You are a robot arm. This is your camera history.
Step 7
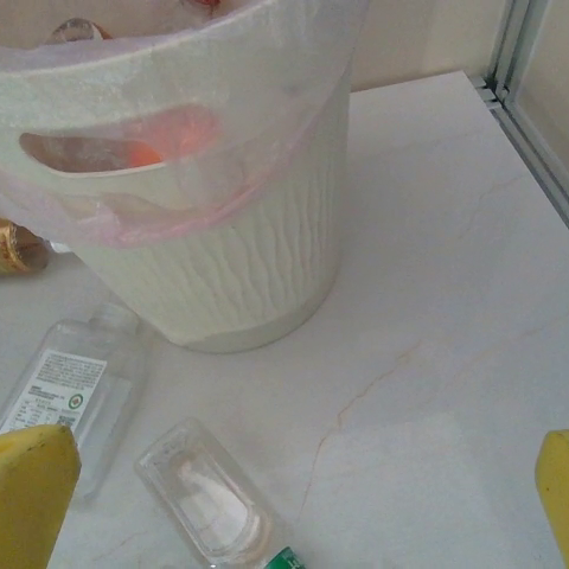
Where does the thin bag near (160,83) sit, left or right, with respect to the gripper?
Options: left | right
left
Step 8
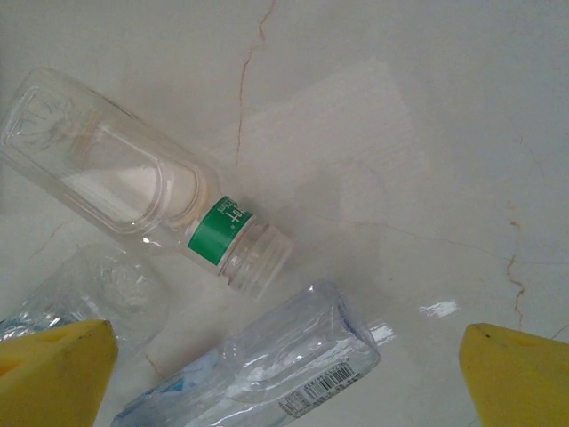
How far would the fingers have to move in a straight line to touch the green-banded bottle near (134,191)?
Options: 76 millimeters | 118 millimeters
118 millimeters
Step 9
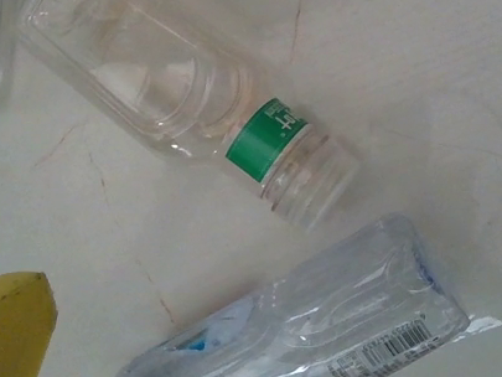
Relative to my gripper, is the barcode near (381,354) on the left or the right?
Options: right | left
right
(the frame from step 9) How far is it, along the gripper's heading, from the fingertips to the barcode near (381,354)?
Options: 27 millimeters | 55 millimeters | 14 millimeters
55 millimeters
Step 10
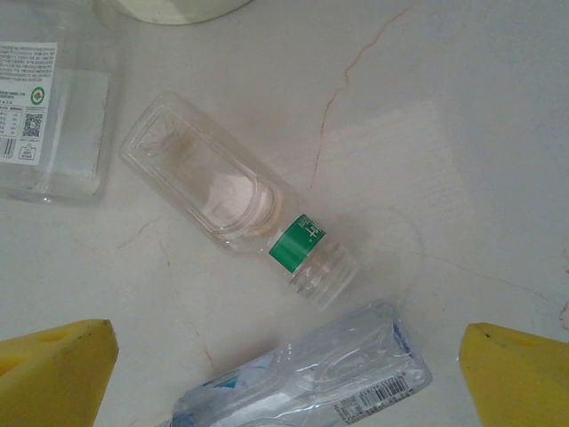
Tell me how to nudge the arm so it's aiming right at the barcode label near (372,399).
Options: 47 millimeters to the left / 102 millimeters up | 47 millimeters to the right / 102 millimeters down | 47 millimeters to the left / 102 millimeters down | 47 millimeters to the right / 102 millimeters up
47 millimeters to the right / 102 millimeters down
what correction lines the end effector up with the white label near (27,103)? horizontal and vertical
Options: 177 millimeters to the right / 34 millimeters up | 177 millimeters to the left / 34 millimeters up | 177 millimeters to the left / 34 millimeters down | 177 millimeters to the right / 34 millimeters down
177 millimeters to the left / 34 millimeters up
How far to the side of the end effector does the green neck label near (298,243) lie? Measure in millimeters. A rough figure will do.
7 millimeters to the right
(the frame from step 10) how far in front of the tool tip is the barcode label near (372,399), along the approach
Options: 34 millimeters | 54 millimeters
54 millimeters
